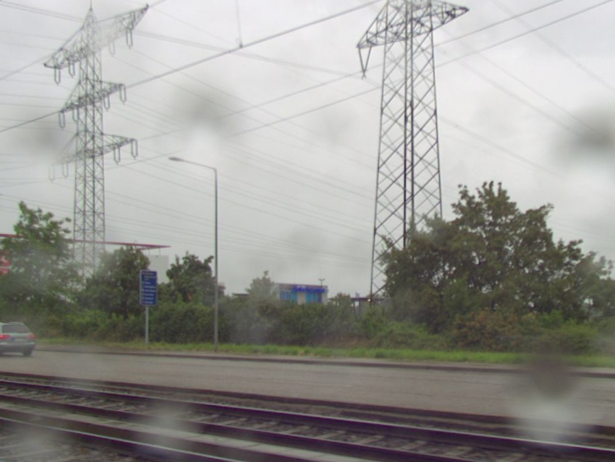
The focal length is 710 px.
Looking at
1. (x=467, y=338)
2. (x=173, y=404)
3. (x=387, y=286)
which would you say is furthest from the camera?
(x=387, y=286)

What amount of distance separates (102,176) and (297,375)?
5886 cm

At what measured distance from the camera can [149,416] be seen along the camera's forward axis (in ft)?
38.6

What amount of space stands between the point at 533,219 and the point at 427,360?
14.0 meters

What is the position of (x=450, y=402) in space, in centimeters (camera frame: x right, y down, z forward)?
(270, 310, 1293)

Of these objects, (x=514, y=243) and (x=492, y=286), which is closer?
(x=514, y=243)

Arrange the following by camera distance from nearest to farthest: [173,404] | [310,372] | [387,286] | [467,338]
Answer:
[173,404] < [310,372] < [467,338] < [387,286]

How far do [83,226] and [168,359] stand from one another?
151ft

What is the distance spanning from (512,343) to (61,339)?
1137 inches

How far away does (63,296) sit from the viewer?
49.8 meters

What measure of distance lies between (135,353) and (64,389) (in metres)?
21.0

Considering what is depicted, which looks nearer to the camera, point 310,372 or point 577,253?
point 310,372

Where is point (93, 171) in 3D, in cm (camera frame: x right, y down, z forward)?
(-2241, -597, 7630)

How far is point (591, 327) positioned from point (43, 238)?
35.6m

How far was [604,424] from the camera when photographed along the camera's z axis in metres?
9.82

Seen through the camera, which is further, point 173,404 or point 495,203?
point 495,203

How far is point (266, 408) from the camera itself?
39.3ft

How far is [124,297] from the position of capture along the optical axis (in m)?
40.5

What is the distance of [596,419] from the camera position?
10.4 metres

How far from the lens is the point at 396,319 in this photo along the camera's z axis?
3747 centimetres

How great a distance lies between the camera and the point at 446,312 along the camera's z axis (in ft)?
114

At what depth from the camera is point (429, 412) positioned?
11.2 metres

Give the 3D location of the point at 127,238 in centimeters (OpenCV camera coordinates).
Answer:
(-954, 41, 3802)
